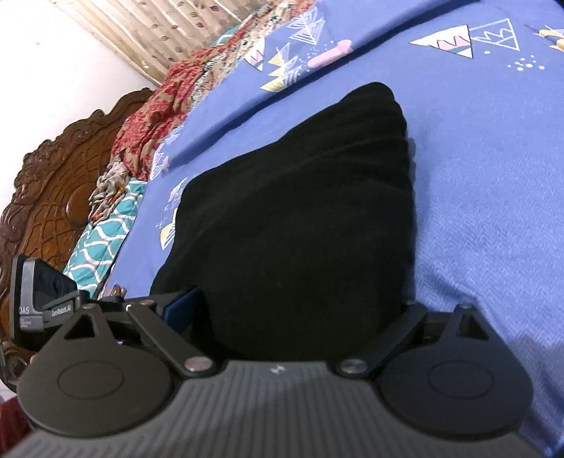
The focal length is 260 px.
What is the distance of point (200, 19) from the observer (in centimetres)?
100.0

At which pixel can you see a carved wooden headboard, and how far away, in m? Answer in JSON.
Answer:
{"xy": [53, 183], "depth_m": 0.836}

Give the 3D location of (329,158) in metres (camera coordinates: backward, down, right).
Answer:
(-0.139, -0.035, 0.029)

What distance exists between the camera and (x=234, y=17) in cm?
98.3

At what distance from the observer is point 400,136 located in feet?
0.466

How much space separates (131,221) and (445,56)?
35.77 inches

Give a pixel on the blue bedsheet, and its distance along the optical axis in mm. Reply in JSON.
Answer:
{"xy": [475, 211], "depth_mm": 111}

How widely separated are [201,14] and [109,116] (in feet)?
2.360

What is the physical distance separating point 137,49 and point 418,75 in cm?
160.9

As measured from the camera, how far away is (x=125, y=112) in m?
1.181

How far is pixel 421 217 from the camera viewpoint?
128 millimetres

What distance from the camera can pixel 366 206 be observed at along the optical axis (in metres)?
0.118

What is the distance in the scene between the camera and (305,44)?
0.404 metres

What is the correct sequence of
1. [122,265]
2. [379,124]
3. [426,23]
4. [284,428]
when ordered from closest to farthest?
[284,428], [379,124], [426,23], [122,265]

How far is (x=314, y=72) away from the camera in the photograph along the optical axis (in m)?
0.392

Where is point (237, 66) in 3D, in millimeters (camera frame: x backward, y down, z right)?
(-545, -375, -95)

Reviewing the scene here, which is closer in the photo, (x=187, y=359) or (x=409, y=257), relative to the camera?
(x=187, y=359)

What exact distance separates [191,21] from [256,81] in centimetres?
100.0

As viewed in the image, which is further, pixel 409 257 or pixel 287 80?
pixel 287 80
